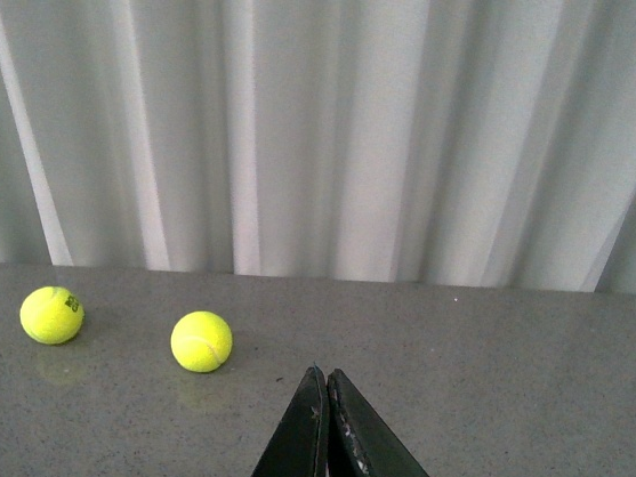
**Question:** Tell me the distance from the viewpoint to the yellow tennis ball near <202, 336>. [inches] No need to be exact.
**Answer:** 19 in

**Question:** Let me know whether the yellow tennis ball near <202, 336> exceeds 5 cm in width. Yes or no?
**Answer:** yes

